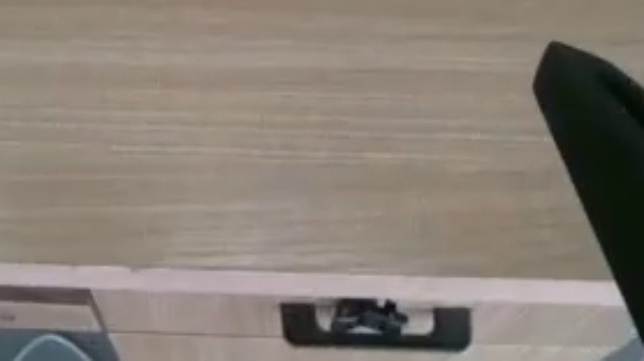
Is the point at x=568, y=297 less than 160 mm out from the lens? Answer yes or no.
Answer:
No.
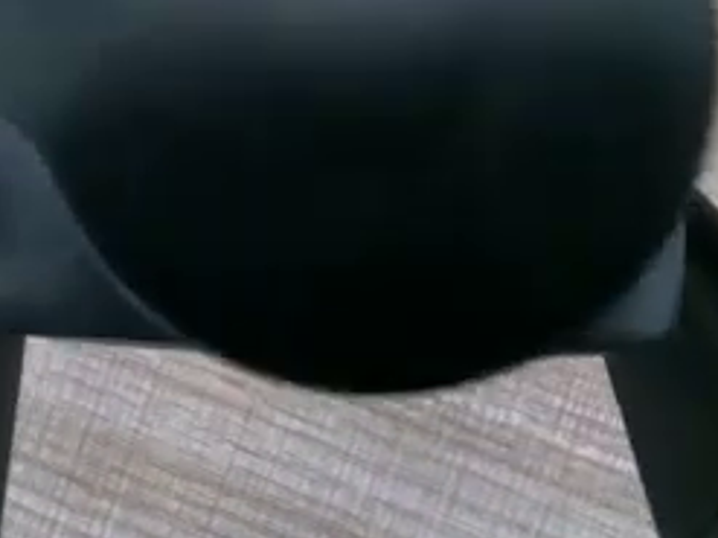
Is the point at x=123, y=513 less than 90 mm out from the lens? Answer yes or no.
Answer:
No.
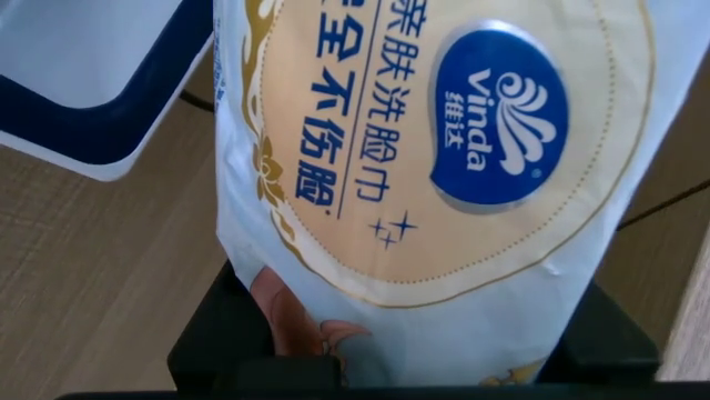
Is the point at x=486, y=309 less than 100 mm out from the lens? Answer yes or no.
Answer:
Yes.
